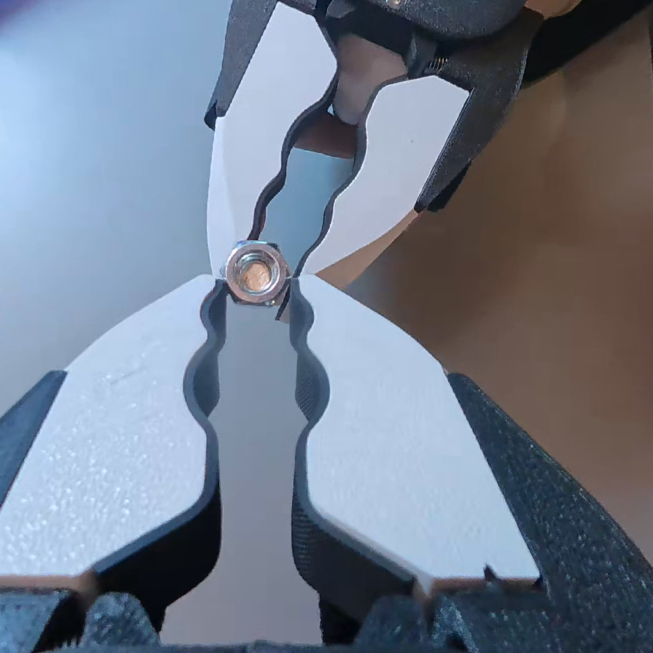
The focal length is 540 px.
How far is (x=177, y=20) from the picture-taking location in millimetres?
287

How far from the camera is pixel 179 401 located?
0.282 feet

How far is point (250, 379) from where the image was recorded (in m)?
0.264

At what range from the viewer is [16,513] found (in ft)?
0.216

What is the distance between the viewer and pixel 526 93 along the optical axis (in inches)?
12.94

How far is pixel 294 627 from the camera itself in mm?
249

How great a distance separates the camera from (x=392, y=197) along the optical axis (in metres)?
0.176
